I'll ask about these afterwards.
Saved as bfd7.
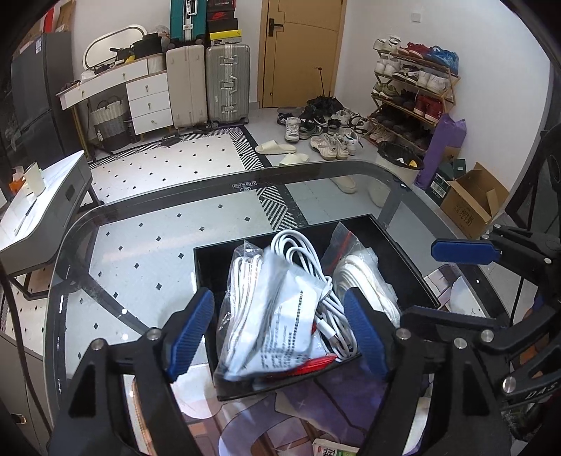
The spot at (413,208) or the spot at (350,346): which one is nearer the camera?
spot at (350,346)

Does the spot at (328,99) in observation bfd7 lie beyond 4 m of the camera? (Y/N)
N.

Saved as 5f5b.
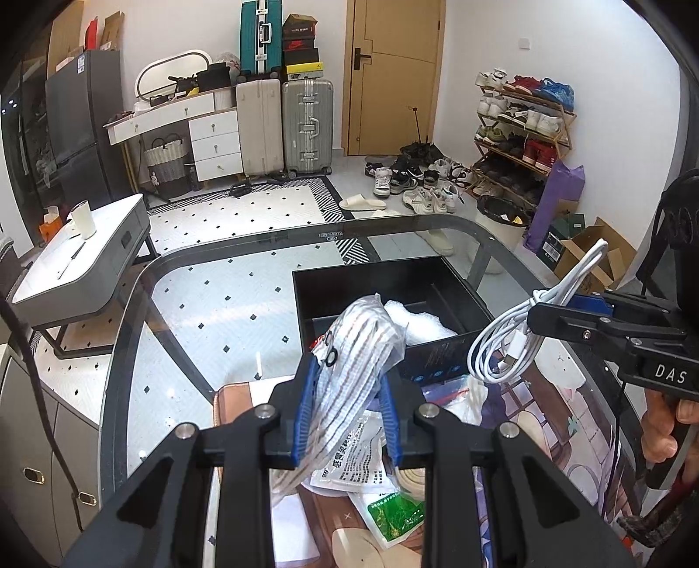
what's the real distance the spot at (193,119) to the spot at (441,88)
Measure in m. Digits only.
2.159

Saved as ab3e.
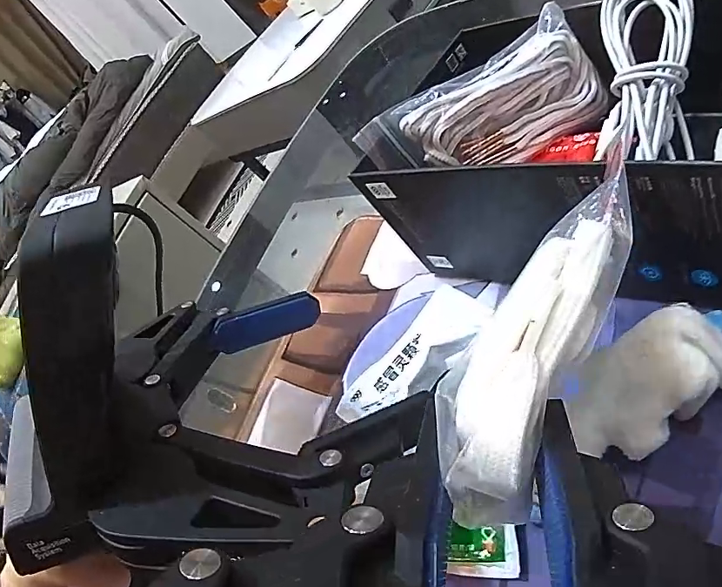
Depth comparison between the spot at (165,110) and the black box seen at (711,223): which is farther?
spot at (165,110)

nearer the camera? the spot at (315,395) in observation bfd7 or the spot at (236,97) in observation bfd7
spot at (315,395) in observation bfd7

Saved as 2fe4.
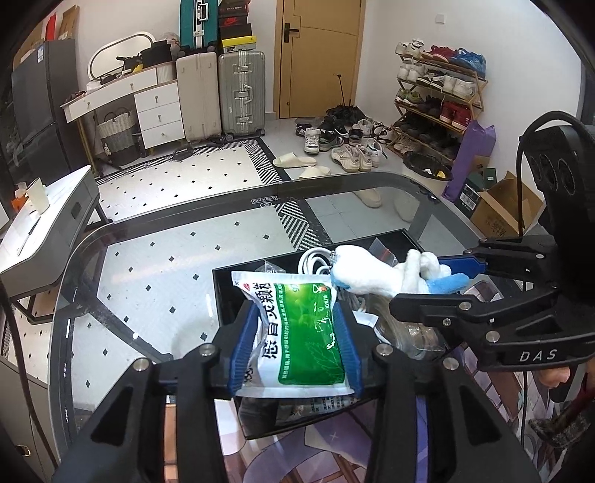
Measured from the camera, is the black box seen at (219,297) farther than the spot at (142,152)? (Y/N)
N.

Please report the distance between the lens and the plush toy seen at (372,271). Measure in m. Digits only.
0.139

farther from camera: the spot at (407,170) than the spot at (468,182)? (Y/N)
N.

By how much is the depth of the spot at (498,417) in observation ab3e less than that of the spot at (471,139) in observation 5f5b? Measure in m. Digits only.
1.736

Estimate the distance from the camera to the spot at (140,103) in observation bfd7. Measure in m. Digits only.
1.187

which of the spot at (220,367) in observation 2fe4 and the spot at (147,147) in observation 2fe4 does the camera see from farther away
spot at (147,147) in observation 2fe4

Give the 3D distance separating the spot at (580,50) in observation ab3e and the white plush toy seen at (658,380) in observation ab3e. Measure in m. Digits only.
0.167

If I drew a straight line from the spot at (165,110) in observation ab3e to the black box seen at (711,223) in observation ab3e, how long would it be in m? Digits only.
1.917

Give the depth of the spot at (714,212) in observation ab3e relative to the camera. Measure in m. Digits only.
0.132

